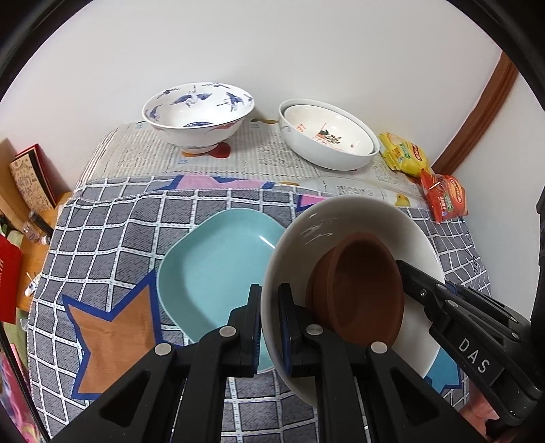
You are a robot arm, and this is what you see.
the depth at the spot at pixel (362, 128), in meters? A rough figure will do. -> Roughly 0.37 meters.
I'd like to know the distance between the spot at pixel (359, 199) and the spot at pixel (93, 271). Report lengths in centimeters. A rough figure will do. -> Roughly 27 centimeters.
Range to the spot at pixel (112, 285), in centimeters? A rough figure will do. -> Roughly 17 centimeters.
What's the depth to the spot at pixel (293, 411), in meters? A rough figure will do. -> Roughly 0.16 meters.
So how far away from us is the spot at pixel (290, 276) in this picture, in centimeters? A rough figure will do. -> Roughly 12 centimeters.
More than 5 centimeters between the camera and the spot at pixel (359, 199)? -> Yes.
